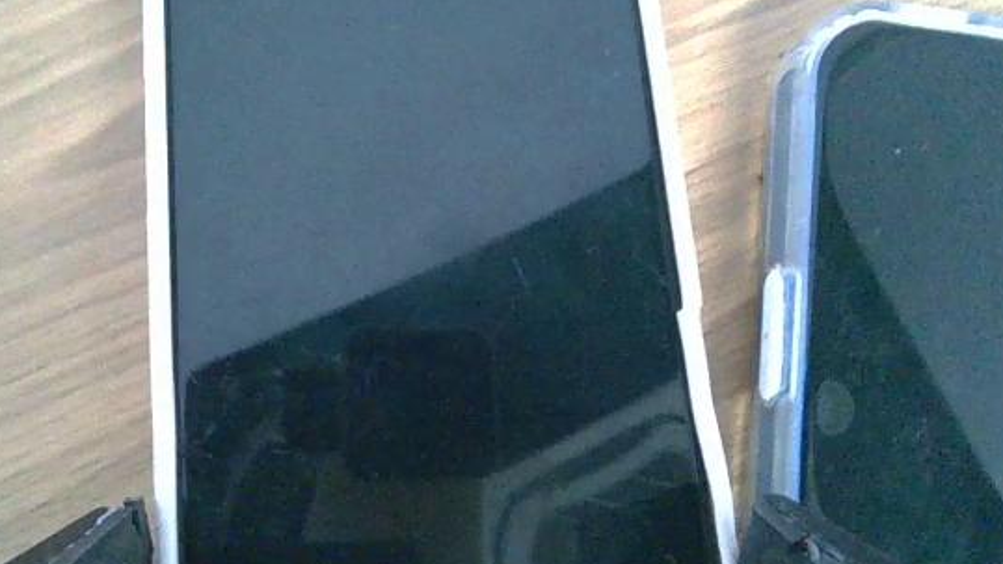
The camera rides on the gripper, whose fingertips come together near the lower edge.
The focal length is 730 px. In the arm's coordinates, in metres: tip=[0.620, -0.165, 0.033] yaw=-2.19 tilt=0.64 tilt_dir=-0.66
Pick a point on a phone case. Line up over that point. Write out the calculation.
Phone case: at (793, 162)
Where the gripper would land: (437, 543)
Offset right in the picture: about 0.053 m
Offset up in the picture: about 0.054 m
Picture right, in the arm's axes = (cos(yaw), sin(yaw)) = (cos(-2.19), sin(-2.19)) = (-0.580, -0.814)
Picture up, in the arm's axes = (-sin(yaw), cos(yaw)) = (0.814, -0.580)
Move = offset right * picture right + offset up * picture up = 0.053 * (-0.580, -0.814) + 0.054 * (0.814, -0.580) = (0.013, -0.074) m
New position = tip + move = (0.620, -0.165) + (0.013, -0.074) = (0.633, -0.239) m
Distance to move = sqrt(0.013^2 + (-0.074)^2) = 0.075 m
Lined up before the move (within 0.02 m)? 0.075 >= 0.02, so no
